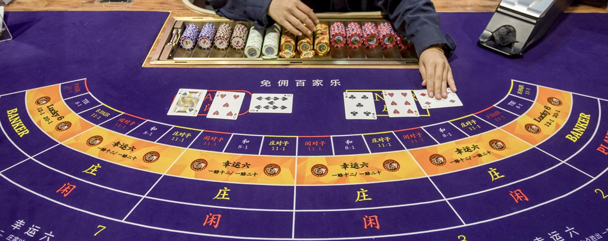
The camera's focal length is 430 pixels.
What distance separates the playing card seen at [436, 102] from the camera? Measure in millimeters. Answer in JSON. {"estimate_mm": 825}
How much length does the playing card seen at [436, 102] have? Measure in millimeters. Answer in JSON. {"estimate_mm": 87}
